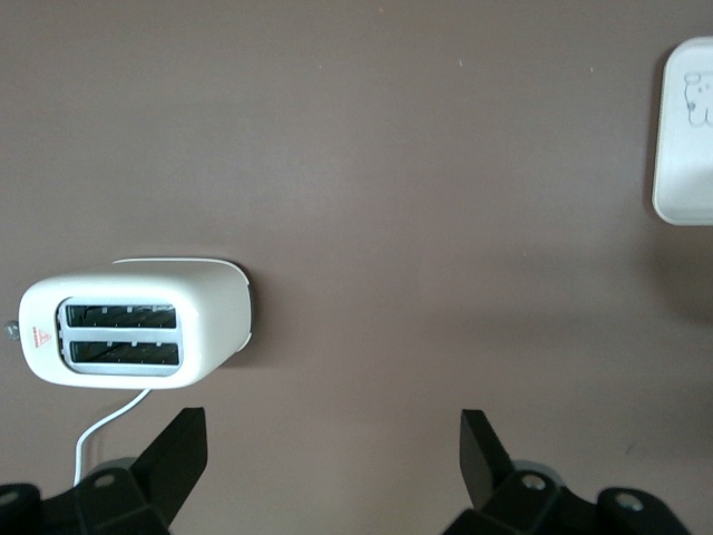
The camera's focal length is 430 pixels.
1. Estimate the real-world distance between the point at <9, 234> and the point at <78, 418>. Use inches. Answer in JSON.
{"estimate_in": 12}
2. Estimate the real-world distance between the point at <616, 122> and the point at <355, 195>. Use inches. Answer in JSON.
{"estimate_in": 14}
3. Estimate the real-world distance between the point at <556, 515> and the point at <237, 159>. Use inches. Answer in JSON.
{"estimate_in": 23}
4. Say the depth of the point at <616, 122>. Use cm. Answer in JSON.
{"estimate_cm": 54}
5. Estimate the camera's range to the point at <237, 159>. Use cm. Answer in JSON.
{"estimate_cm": 59}
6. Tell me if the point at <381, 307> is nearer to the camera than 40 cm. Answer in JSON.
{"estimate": false}
